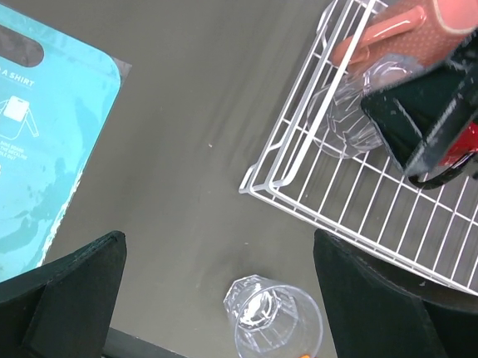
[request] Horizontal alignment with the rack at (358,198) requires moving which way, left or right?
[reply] Right.
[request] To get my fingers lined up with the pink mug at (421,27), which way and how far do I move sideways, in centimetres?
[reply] 17.0 cm to the right.
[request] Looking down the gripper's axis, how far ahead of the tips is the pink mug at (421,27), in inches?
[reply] 8.0 in.
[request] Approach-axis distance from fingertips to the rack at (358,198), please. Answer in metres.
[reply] 0.179 m.
